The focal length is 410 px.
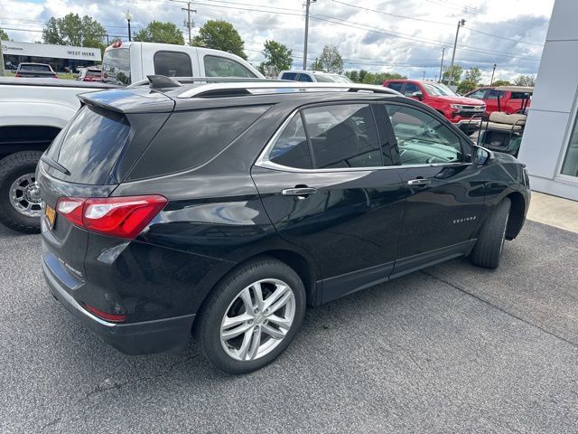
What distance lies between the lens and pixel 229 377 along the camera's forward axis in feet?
8.34

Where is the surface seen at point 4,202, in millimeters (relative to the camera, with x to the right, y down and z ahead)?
(-3023, -159, 4359)

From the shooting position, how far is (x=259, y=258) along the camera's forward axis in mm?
2430

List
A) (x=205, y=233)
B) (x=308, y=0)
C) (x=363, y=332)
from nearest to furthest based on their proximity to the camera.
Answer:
(x=205, y=233)
(x=363, y=332)
(x=308, y=0)

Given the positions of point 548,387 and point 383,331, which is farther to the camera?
point 383,331

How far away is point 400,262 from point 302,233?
1.12 meters

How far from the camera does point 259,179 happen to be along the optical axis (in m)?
2.35

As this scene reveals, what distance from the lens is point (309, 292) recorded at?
2.80 m

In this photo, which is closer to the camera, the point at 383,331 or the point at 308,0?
the point at 383,331

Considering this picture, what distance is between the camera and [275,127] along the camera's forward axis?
98.2 inches

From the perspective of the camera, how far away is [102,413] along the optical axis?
2.21 m

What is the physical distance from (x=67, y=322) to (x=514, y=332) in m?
3.35

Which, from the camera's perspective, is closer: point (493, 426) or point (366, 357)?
point (493, 426)

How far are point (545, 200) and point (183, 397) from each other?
6949mm

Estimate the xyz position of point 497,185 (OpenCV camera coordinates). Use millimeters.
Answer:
(1953, -292, 3842)

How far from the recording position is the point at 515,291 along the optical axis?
380 centimetres

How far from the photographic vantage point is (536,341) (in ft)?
9.96

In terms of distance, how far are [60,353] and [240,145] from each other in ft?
5.88

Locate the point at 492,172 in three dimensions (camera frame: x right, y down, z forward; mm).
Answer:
(1889, -415, 3799)

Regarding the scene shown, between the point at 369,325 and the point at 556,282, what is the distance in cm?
219

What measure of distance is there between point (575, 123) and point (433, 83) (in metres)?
10.3

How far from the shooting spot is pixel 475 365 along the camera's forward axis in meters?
2.72

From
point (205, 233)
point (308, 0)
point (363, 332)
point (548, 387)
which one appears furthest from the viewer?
point (308, 0)
